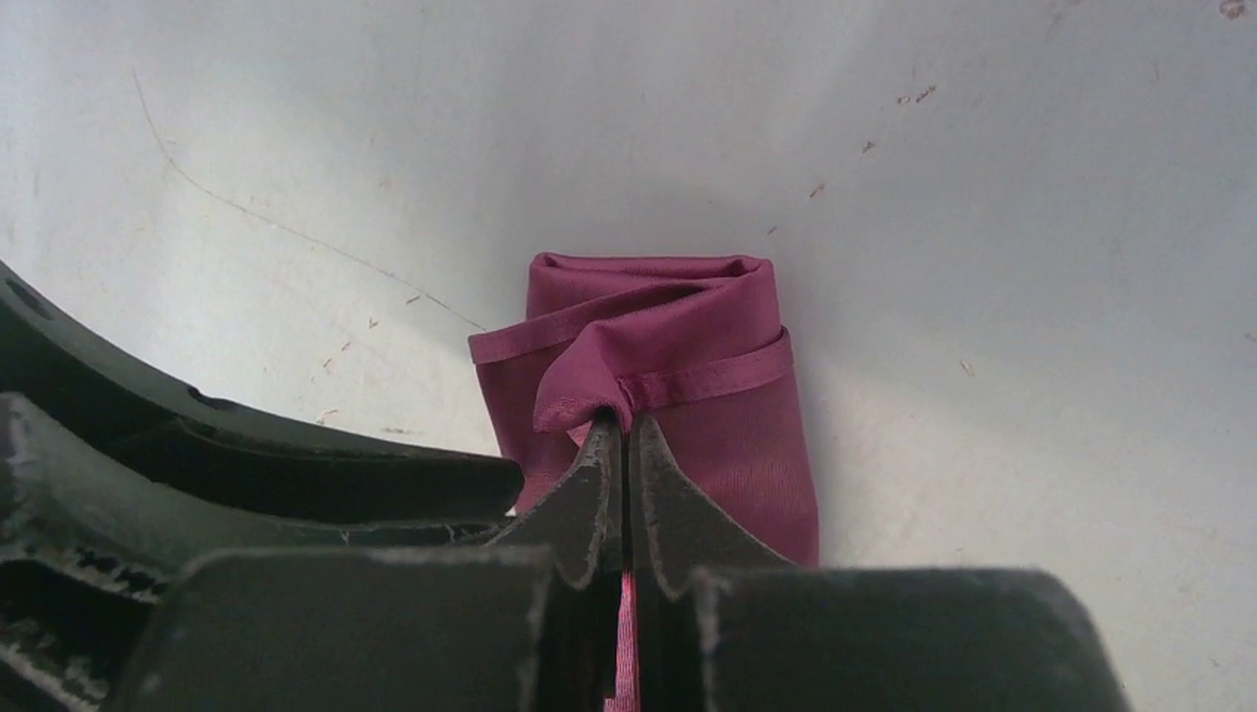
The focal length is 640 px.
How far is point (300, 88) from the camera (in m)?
0.206
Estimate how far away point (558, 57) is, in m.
0.175
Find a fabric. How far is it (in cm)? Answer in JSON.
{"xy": [652, 337], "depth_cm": 15.1}
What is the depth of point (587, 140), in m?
0.177
